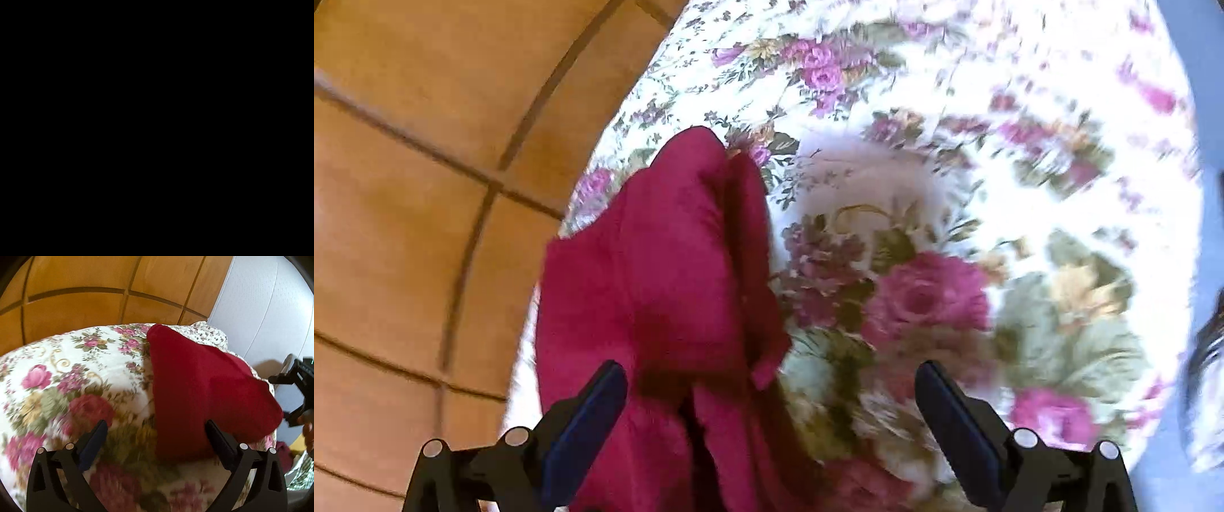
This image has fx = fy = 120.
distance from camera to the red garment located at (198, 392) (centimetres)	12.6
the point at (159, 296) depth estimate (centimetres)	44.3
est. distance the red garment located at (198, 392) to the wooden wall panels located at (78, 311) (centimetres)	42.7
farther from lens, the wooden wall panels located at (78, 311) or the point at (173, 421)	wooden wall panels located at (78, 311)
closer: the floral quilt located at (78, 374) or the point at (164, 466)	point at (164, 466)
